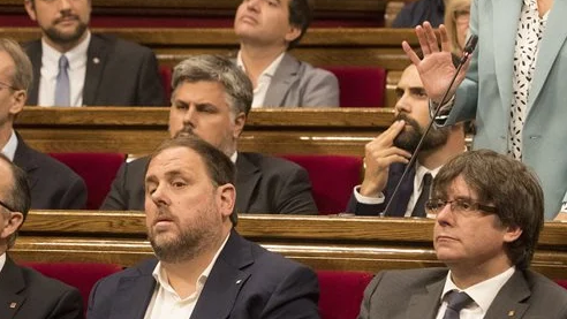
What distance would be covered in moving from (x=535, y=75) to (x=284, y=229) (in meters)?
0.66

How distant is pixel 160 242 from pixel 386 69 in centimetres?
418

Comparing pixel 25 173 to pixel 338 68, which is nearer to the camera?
pixel 25 173

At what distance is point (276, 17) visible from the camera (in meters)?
10.1

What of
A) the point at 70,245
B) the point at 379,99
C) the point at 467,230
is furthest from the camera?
the point at 379,99

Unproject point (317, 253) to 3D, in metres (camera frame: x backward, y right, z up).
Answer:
(-6.86, 0.06, -0.16)

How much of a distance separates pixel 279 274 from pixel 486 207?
0.63 m

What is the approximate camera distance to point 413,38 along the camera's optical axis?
1086 cm

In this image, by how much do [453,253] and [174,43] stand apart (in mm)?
5370

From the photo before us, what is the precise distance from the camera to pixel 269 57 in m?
10.1

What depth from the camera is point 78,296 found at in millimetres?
7027

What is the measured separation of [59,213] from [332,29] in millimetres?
4070

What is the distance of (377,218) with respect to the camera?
678 centimetres

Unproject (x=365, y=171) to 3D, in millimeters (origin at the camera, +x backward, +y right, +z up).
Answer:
(-8032, 167, -23)

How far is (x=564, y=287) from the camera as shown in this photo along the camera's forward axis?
6193 mm

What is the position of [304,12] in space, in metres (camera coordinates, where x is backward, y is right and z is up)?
(-10.25, 0.06, 0.38)

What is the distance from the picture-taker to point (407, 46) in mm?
6960

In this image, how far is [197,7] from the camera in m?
12.9

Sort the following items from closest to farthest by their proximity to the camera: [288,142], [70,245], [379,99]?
[70,245]
[288,142]
[379,99]

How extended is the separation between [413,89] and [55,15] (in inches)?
99.4

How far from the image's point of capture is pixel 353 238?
679cm

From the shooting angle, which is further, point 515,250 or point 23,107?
point 23,107

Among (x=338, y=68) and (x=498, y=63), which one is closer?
(x=498, y=63)
